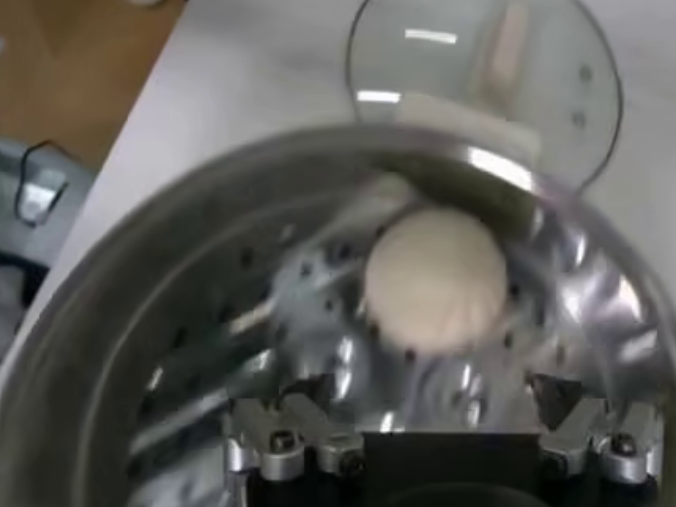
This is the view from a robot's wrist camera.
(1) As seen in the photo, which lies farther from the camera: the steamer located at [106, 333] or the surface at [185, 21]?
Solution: The surface at [185, 21] is further.
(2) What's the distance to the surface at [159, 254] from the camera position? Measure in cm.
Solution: The depth is 24.4 cm.
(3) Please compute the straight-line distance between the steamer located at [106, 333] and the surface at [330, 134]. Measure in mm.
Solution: roughly 131 mm
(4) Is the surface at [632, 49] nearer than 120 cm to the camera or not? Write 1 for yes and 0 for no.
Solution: 1
